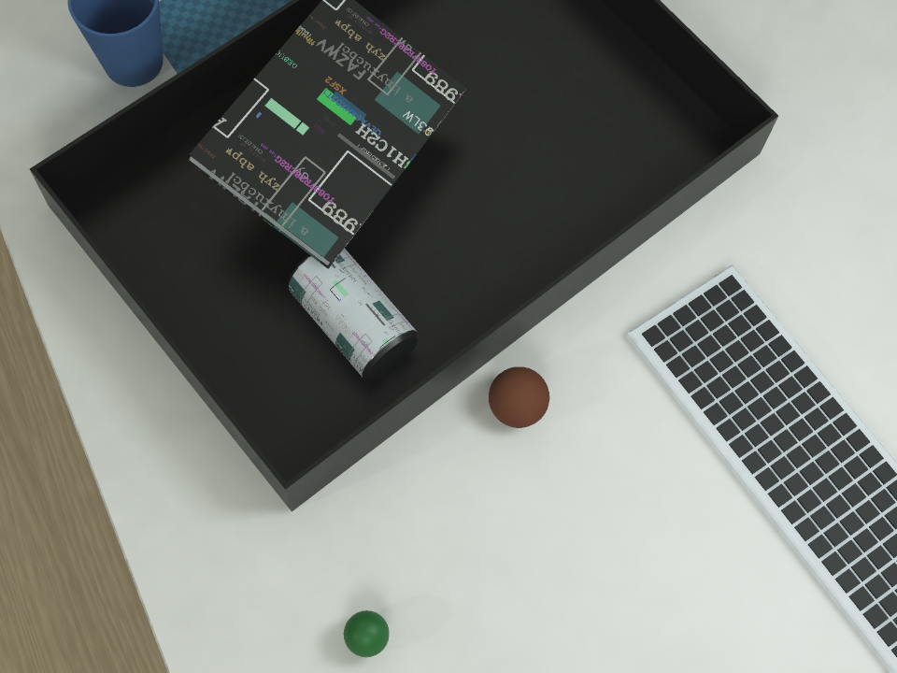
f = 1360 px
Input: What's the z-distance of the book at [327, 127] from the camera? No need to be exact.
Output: 1.3 metres.
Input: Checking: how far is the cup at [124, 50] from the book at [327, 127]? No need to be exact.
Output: 0.2 metres.
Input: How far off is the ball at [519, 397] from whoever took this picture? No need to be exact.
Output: 1.2 metres.
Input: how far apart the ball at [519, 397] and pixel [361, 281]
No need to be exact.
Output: 0.2 metres.
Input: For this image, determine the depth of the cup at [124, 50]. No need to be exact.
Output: 1.3 metres.
